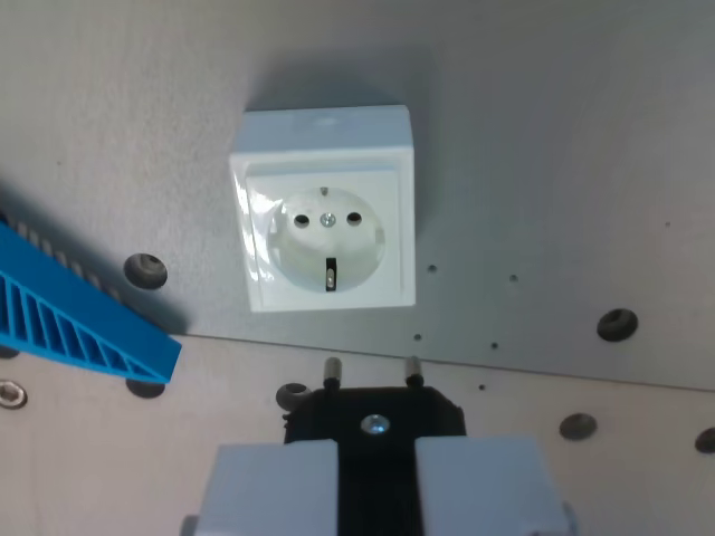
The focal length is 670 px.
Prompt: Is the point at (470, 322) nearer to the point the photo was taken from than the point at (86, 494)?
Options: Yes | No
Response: Yes

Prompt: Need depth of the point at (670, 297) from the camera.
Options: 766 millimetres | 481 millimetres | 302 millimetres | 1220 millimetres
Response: 302 millimetres

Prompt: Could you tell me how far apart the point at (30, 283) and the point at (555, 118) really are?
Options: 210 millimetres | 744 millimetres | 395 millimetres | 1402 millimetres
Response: 210 millimetres

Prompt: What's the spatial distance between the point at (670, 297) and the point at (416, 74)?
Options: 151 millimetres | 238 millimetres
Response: 151 millimetres

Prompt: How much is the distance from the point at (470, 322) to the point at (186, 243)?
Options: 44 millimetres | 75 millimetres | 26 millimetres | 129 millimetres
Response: 129 millimetres

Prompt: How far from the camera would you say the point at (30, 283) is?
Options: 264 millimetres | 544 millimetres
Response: 264 millimetres

